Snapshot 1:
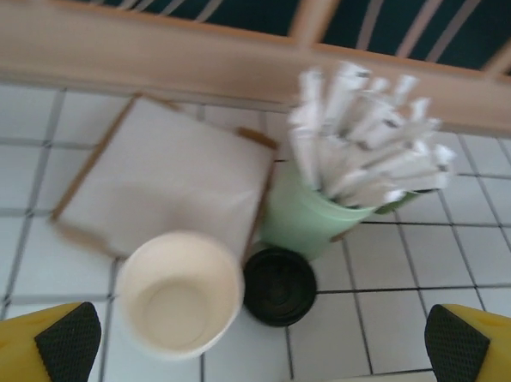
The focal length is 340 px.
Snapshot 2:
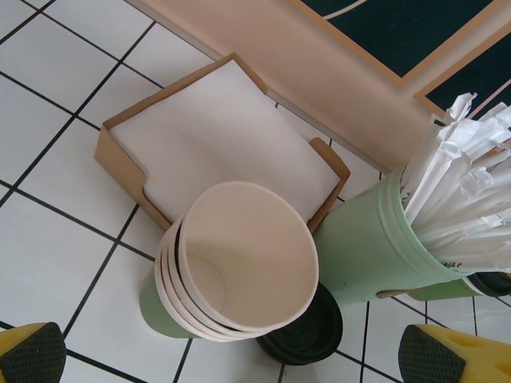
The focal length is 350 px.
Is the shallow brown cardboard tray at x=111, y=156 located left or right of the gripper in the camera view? left
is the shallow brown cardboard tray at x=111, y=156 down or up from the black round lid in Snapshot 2 up
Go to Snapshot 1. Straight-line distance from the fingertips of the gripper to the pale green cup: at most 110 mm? no
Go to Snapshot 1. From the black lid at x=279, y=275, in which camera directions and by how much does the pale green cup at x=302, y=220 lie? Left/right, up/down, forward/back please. right: 20 mm; up: 71 mm; back: 56 mm
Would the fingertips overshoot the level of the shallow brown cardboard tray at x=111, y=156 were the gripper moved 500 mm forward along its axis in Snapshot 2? yes
